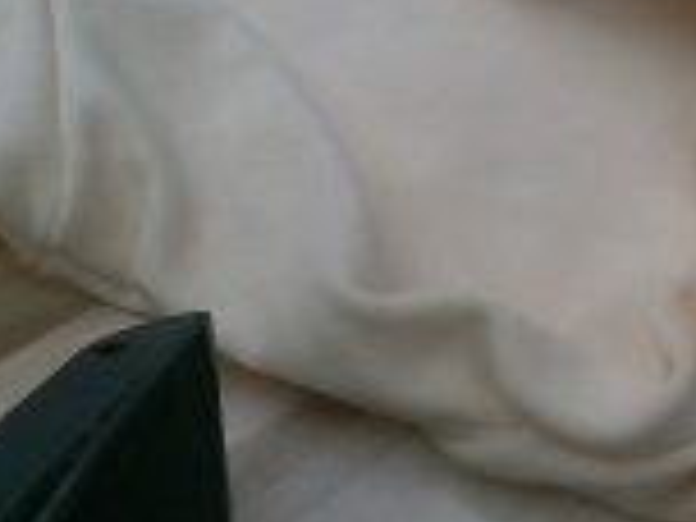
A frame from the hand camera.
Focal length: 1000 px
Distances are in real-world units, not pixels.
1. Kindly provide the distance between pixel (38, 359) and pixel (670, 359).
70 millimeters.
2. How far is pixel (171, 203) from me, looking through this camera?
115 millimeters.
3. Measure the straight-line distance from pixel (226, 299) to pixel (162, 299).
8 millimeters.
